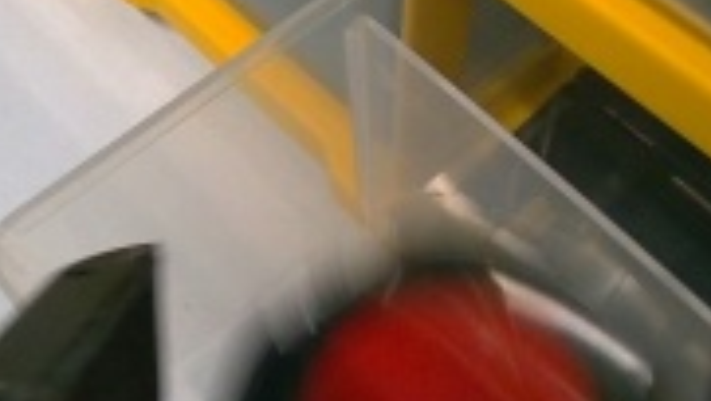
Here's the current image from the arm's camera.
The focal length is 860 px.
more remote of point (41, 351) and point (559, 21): Point (559, 21)
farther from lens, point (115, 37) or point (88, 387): Point (115, 37)
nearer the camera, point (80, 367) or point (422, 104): Point (80, 367)
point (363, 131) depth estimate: 17.1 centimeters
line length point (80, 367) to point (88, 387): 0.2 centimeters
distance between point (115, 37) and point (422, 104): 15.6 centimeters
